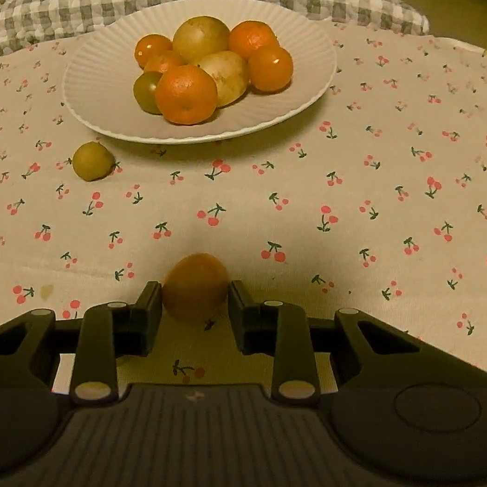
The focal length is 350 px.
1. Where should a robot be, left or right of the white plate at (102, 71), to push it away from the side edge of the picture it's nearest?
left
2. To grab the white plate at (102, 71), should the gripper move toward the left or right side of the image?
left
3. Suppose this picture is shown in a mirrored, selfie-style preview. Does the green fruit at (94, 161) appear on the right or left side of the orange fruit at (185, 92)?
right
